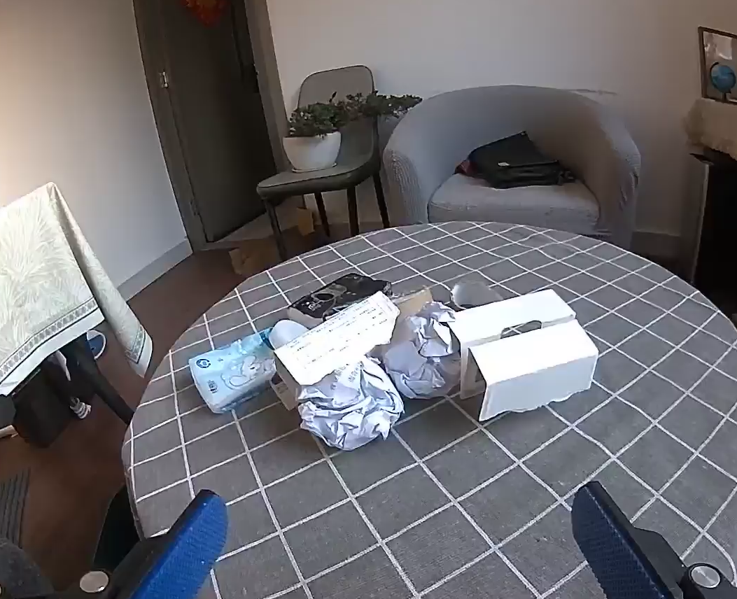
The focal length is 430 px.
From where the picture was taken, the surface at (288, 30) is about 65.1 inches away.
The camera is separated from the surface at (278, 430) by 9.9 inches.
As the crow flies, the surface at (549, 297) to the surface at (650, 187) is 64.3 inches.
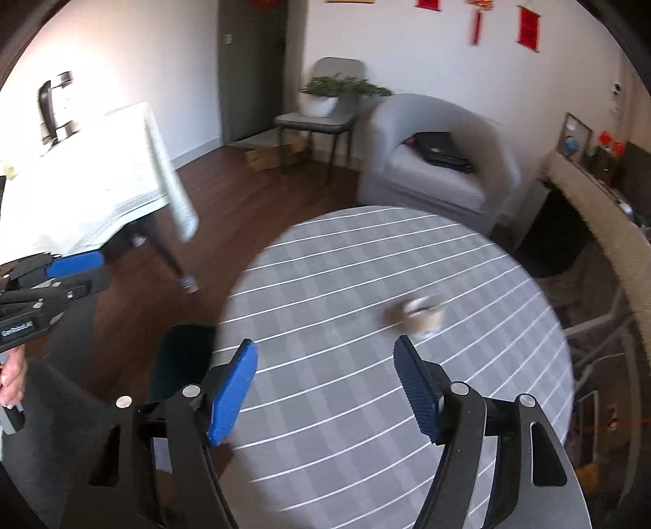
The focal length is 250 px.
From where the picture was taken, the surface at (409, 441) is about 7.0 inches away.
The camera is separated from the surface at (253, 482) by 5.8 inches.
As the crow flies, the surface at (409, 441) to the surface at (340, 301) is 6.6 inches.
